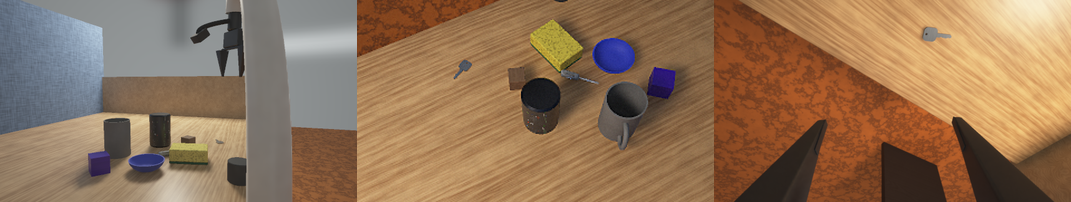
<question>The point at (895, 5) further away than the point at (789, 98)? Write 1 for yes and 0 for no.</question>
<answer>0</answer>
<question>Which object has the greater depth, the point at (961, 90) or the point at (1036, 10)?</question>
<answer>the point at (961, 90)</answer>
<question>i need the depth for the point at (1044, 51)</question>
<answer>roughly 0.376 m</answer>
<question>Checking: how far is the key near (933, 34) from my camera right now?</question>
<answer>roughly 0.341 m</answer>
